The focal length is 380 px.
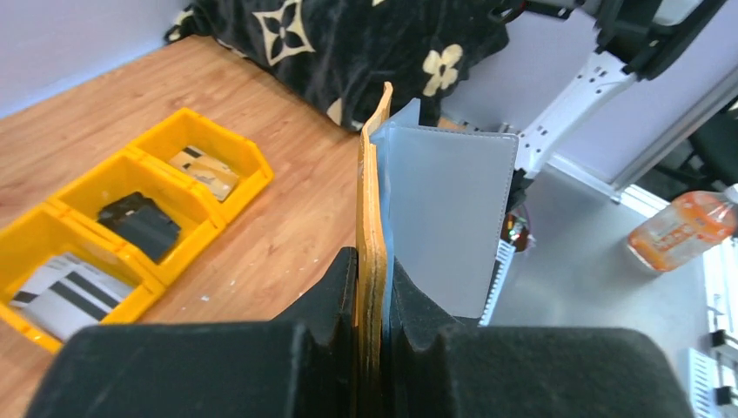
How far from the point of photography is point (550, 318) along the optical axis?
61.8 cm

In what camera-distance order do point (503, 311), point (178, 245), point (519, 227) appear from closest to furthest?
point (178, 245) < point (503, 311) < point (519, 227)

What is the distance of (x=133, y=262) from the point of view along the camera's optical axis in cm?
45.3

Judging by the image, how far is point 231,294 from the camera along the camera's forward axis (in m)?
0.528

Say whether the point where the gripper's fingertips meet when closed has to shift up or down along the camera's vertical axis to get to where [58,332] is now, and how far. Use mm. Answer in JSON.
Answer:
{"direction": "down", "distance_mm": 122}

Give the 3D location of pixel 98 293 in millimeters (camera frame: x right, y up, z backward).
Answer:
(-352, -102, -471)

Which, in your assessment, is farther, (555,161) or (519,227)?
(555,161)

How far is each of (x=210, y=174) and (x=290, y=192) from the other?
133 mm

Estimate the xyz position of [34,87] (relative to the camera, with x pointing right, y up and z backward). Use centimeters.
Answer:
(-59.3, 21.8, -64.5)

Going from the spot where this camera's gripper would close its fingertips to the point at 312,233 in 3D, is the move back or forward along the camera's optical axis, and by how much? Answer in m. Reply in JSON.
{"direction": "forward", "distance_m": 0.465}

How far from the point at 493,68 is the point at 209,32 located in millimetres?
641

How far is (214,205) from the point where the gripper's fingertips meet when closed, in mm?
453

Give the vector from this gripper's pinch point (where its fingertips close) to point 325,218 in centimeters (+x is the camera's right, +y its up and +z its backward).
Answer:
(-8.4, 1.0, -49.0)

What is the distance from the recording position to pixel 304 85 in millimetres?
756

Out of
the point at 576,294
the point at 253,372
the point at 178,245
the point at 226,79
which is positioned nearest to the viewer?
the point at 253,372

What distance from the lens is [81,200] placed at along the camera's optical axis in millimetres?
504

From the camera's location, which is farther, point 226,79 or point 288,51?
point 226,79

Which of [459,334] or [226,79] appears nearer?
[459,334]

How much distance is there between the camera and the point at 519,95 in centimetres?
84.2

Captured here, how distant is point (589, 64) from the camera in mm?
516

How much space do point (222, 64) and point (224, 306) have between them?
555mm

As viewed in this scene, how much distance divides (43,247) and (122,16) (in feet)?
1.605

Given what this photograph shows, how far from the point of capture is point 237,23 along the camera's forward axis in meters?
0.764

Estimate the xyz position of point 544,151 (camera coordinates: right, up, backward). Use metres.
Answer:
(0.253, 0.091, -0.562)

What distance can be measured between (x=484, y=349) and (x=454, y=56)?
74.4 cm

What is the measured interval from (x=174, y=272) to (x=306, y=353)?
525 millimetres

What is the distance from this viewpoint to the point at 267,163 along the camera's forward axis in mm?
618
